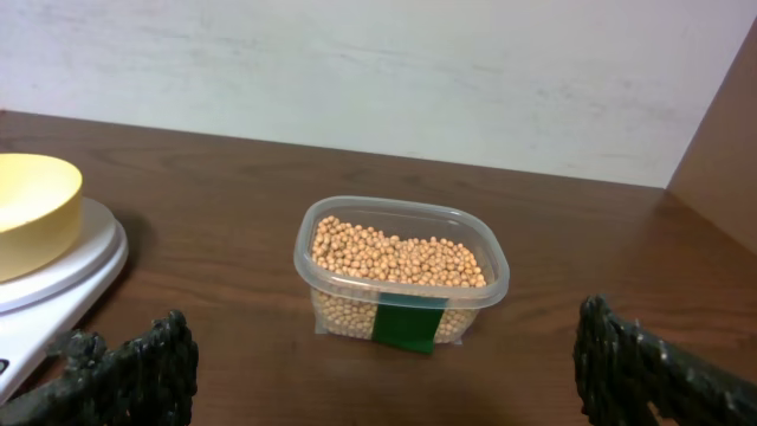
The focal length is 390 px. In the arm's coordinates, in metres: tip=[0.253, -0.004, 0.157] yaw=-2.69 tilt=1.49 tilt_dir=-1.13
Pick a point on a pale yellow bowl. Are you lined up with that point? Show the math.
Pale yellow bowl: at (40, 179)
Spot straight below the gripper: below the picture
Error right in the picture: about -0.258 m
Error up in the picture: about 0.206 m
Picture right, in the arm's axes = (cos(yaw), sin(yaw)) = (cos(-2.69), sin(-2.69)) = (-0.900, -0.436)
Picture up, in the arm's axes = (-sin(yaw), cos(yaw)) = (0.436, -0.900)
Move = error right * picture right + error up * picture up = -0.258 * (-0.900, -0.436) + 0.206 * (0.436, -0.900) = (0.322, -0.073) m
New position = tip + move = (0.253, -0.004) + (0.322, -0.073) = (0.575, -0.077) m
Length of the move = sqrt(0.322^2 + (-0.073)^2) = 0.330 m
Lined up (within 0.02 m)? 0.330 >= 0.02, so no
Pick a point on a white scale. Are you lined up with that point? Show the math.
White scale: at (49, 296)
Spot straight below the gripper: below the picture
Error right in the picture: about -0.210 m
Error up in the picture: about 0.132 m
Picture right, in the arm's axes = (cos(yaw), sin(yaw)) = (cos(-2.69), sin(-2.69)) = (-0.900, -0.436)
Picture up, in the arm's axes = (-sin(yaw), cos(yaw)) = (0.436, -0.900)
Move = error right * picture right + error up * picture up = -0.210 * (-0.900, -0.436) + 0.132 * (0.436, -0.900) = (0.247, -0.027) m
New position = tip + move = (0.253, -0.004) + (0.247, -0.027) = (0.500, -0.031) m
Length of the move = sqrt(0.247^2 + (-0.027)^2) = 0.248 m
Lined up (within 0.02 m)? 0.248 >= 0.02, so no
